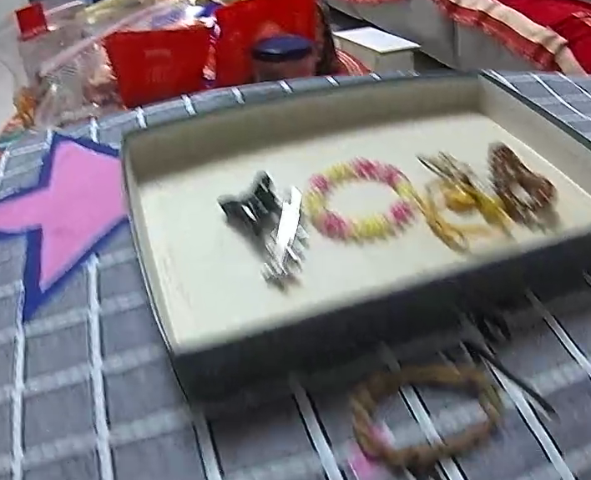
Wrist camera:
Prompt: Can you estimate how far the tray seen at (187,346) is from the spot at (245,235)?
A) 11 centimeters
B) 3 centimeters
C) 5 centimeters
D) 23 centimeters
Response: A)

Prompt: Need depth of the checked tabletop seen at (70,437) from the camera.
A) 19 centimeters
B) 13 centimeters
Response: A)

Prompt: Of the two, the spot at (305,110) and the tray seen at (187,346), which one is farther back?
A) the tray seen at (187,346)
B) the spot at (305,110)
Response: B)

